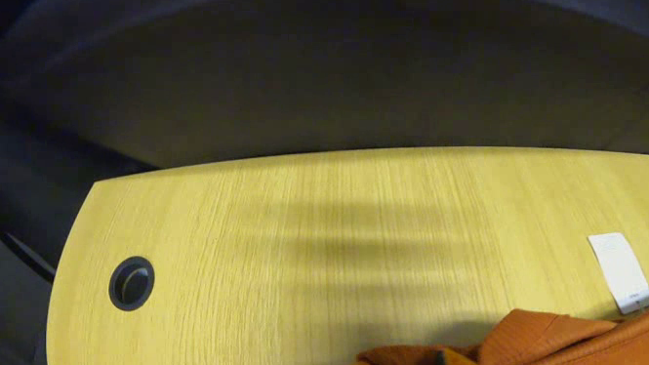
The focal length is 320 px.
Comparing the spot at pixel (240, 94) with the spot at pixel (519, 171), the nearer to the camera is the spot at pixel (240, 94).
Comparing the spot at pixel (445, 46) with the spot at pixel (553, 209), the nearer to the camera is the spot at pixel (445, 46).
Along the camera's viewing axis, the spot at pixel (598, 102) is 20.3 cm out.
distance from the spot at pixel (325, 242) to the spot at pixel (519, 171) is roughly 20.8 cm
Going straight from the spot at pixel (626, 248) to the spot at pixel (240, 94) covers 39.9 cm.
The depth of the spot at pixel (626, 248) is 20.0 cm.
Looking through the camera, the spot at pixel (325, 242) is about 25.2 cm away.
